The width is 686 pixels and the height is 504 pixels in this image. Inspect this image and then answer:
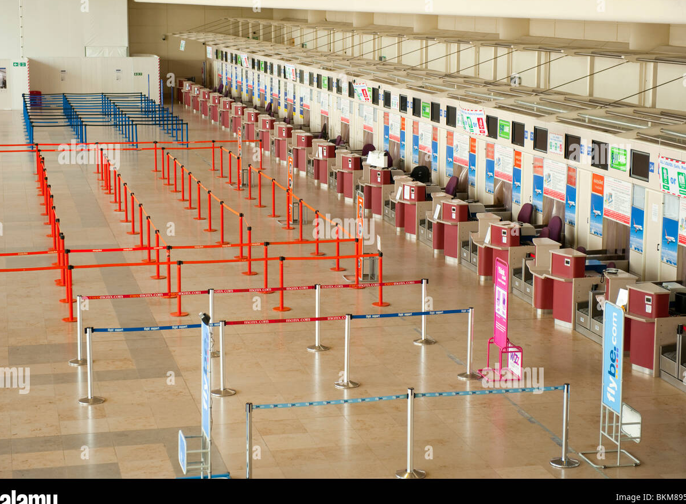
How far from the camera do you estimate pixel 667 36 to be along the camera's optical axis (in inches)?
663

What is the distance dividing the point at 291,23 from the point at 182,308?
2825cm

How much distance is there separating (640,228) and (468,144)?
646 centimetres

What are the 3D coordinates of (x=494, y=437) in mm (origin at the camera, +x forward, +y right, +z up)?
(10239, 1667, -2044)

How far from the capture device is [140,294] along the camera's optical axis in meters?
13.3

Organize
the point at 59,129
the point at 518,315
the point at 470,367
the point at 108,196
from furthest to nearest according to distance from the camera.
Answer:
the point at 59,129 → the point at 108,196 → the point at 518,315 → the point at 470,367

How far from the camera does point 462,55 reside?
2384 centimetres

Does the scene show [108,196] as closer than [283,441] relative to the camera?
No

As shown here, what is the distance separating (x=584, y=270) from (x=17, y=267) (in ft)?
33.8

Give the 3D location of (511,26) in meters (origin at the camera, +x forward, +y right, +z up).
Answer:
(22.04, 4.00, 5.35)

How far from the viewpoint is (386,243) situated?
19485 millimetres

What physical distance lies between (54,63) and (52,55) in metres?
1.75

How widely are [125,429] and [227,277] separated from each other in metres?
6.63

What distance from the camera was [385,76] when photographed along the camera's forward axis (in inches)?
947

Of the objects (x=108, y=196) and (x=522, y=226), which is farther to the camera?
(x=108, y=196)

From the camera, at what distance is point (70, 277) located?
1413 centimetres

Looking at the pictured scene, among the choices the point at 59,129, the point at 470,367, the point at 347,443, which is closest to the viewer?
the point at 347,443

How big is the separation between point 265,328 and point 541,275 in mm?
4368

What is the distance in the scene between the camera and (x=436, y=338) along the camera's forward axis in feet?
44.8

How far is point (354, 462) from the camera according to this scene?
377 inches

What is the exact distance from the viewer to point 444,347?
522 inches

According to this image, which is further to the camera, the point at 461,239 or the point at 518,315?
the point at 461,239

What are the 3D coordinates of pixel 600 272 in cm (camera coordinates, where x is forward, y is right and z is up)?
(1425, 395, -31)
